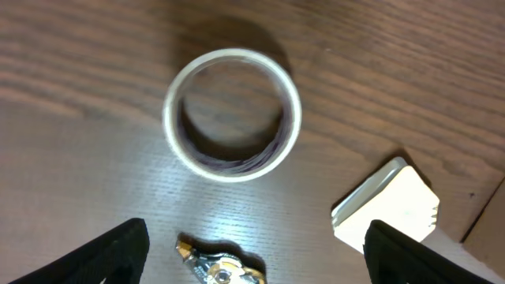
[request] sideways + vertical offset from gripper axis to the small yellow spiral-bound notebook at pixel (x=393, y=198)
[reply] right 12 cm, down 6 cm
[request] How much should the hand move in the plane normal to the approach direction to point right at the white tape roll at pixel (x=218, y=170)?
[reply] left 3 cm, down 3 cm
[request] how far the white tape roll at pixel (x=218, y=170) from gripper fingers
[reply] 9 cm
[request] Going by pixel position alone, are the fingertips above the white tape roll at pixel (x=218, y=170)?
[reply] no
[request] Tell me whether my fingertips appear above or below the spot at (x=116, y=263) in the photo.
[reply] above
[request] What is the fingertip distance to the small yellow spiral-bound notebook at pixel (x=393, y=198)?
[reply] 17 cm
